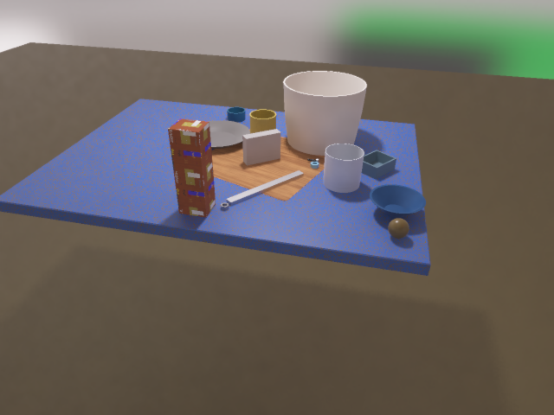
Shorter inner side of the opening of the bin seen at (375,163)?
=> 56 mm
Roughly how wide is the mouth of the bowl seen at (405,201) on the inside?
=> 106 mm
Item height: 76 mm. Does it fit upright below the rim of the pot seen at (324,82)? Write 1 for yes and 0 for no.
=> 1
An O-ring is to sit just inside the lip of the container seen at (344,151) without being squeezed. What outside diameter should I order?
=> 85 mm
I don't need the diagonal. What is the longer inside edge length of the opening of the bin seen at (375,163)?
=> 72 mm
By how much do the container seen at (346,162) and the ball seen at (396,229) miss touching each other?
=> 162 mm
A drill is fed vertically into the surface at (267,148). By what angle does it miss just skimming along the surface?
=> 0 deg
